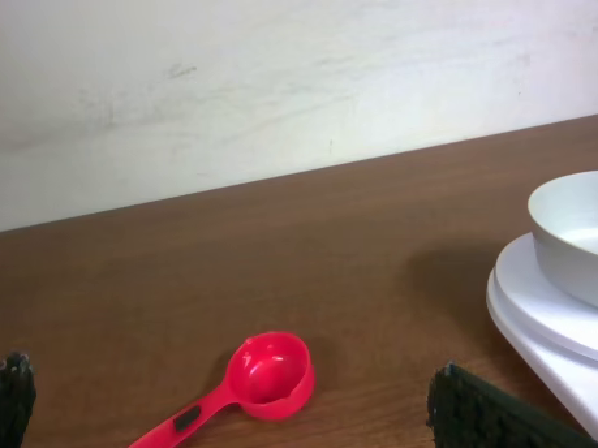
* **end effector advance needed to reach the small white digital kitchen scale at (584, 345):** 117 mm.
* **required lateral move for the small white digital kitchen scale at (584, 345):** Right.
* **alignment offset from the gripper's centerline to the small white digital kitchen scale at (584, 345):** 198 mm right; 90 mm down.
